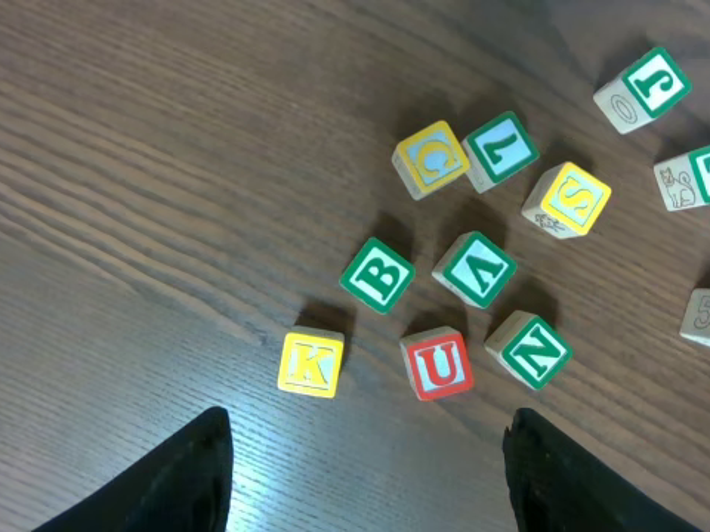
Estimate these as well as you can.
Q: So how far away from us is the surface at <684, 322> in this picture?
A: 11 inches.
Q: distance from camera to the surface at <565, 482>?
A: 3 inches.
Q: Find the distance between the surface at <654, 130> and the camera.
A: 11 inches.
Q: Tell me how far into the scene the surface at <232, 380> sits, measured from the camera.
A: 11 inches.
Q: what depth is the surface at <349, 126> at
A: 11 inches.
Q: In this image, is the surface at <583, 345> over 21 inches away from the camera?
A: Nope.
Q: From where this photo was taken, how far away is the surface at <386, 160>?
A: 11 inches.
